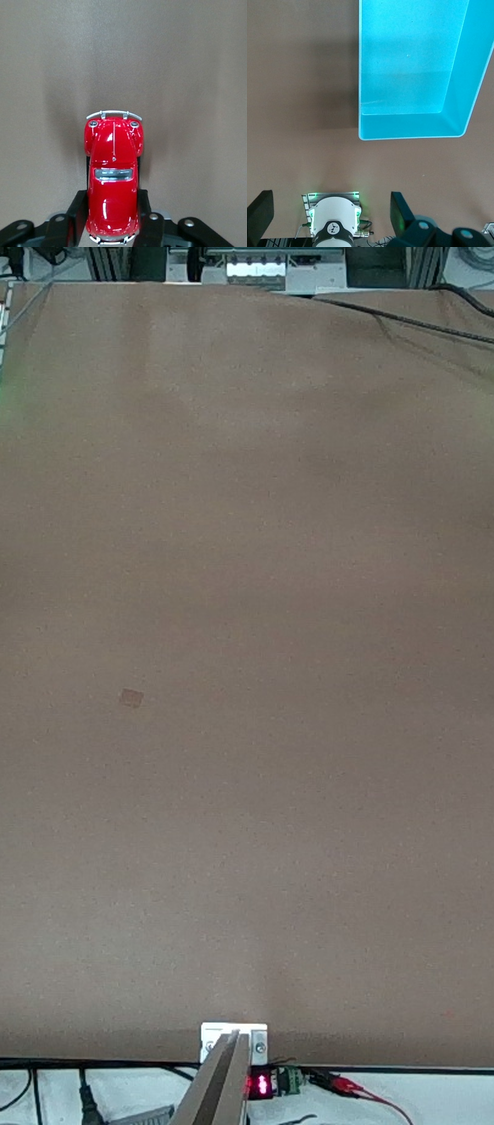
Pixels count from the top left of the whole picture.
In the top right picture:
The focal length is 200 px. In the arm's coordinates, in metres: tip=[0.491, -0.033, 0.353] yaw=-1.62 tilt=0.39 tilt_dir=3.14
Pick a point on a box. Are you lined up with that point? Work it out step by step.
Box: at (477, 67)
Spot straight below the gripper: (337, 77)
Gap right in the picture ~ 0.277 m
Gap up in the picture ~ 0.042 m
Picture right, in the arm's axes = (cos(yaw), sin(yaw)) = (cos(-1.62), sin(-1.62)) = (-0.049, -0.999)
Picture up, in the arm's axes = (-sin(yaw), cos(yaw)) = (0.999, -0.049)
Move = gap right * picture right + gap up * picture up = 0.277 * (-0.049, -0.999) + 0.042 * (0.999, -0.049) = (0.028, -0.279) m
Target = tip + move = (0.491, -0.033) + (0.028, -0.279) = (0.519, -0.312) m
Length of the move = sqrt(0.028**2 + (-0.279)**2) = 0.280 m
Lined up (within 0.02 m)? 0.280 >= 0.02, so no
